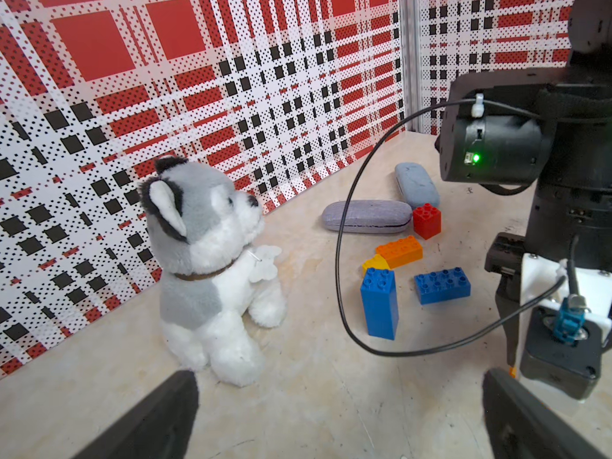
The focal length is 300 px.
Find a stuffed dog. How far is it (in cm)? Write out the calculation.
Pixel: (204, 220)
Edges: (201, 164), (236, 384)
Size in the image = √((236 − 201)² + (384 − 164)²) = 223 px
True size ≈ 23.0 cm
Distance from the camera = focal length × true size ÷ size in the image = 300 × 23.0 ÷ 223 = 30.9 cm
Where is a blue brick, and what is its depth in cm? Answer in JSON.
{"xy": [380, 280], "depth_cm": 32.3}
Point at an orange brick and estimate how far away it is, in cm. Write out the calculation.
Pixel: (403, 251)
Edges: (384, 258), (420, 245)
Size in the image = √((420 − 384)² + (258 − 245)²) = 38 px
True size ≈ 5.7 cm
Distance from the camera = focal length × true size ÷ size in the image = 300 × 5.7 ÷ 38 = 45.0 cm
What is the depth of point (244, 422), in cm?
31.0
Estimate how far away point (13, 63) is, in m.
0.360
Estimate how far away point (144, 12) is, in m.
0.431
